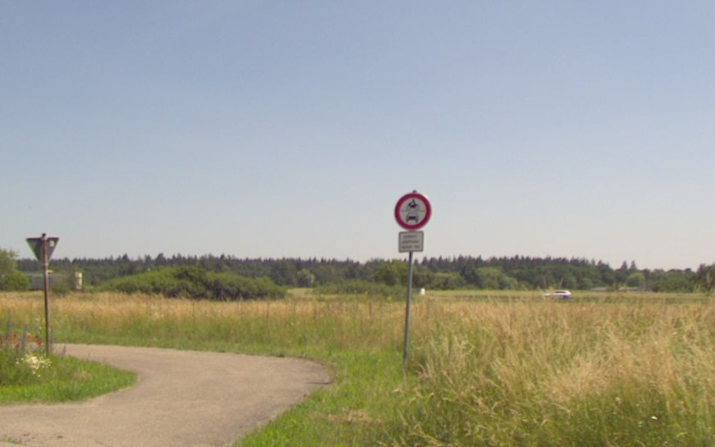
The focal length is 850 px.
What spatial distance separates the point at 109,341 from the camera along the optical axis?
69.9 feet

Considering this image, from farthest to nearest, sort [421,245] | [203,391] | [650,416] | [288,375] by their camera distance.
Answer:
1. [288,375]
2. [421,245]
3. [203,391]
4. [650,416]

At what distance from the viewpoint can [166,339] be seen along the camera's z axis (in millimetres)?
21217

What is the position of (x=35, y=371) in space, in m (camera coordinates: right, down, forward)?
(-5.01, 2.23, 12.64)

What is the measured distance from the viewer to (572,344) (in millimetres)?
9423

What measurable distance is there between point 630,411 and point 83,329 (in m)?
20.2

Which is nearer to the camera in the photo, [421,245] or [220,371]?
[421,245]

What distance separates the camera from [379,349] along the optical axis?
715 inches

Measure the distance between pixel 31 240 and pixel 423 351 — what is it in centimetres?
712

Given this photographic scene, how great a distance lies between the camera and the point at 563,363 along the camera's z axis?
8.52 meters

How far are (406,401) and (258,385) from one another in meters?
3.20

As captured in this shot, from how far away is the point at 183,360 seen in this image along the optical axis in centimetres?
1751

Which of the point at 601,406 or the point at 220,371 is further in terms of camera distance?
the point at 220,371

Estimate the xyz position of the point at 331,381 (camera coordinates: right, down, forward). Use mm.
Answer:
(-428, 2472, 13628)

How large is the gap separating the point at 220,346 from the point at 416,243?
27.3 ft

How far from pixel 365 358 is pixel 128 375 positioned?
467 centimetres

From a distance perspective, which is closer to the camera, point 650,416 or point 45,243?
point 650,416

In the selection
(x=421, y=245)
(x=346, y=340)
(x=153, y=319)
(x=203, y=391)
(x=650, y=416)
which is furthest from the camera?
(x=153, y=319)

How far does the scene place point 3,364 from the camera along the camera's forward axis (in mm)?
12406

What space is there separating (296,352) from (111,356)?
413cm

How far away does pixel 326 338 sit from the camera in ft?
61.8

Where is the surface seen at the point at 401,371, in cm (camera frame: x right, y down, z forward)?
(64, 219, 1304)

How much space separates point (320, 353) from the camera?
18541 millimetres
